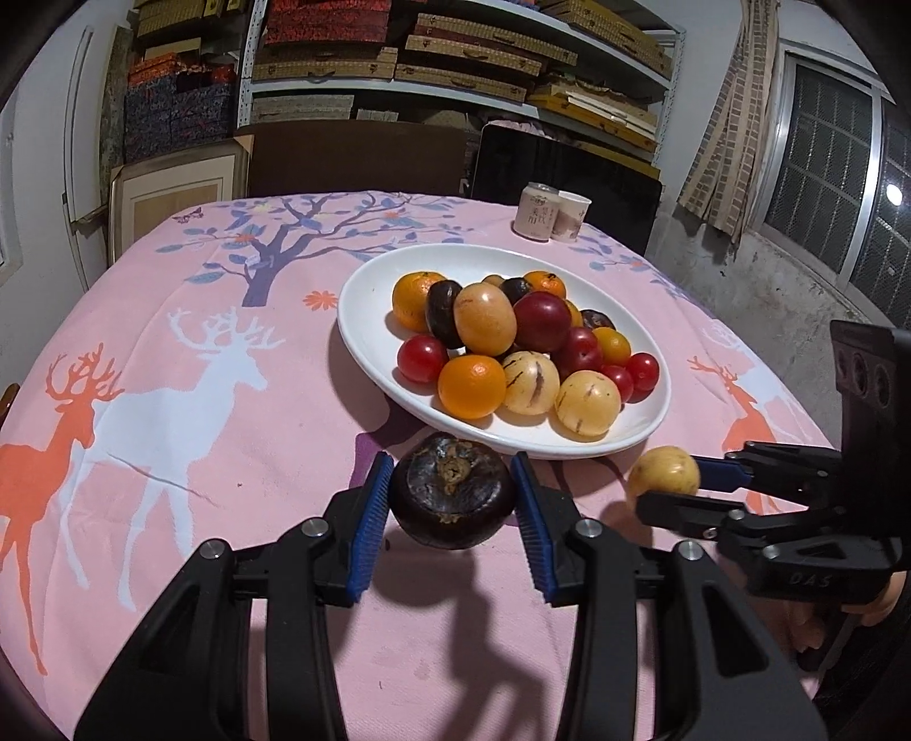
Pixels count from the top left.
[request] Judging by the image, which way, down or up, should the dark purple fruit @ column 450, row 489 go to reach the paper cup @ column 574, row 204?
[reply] Up
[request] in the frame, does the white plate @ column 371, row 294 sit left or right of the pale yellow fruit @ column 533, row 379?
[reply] Left
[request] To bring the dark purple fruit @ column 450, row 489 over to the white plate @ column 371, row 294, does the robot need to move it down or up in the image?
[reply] Up
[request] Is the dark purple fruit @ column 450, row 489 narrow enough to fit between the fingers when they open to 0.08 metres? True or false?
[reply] True
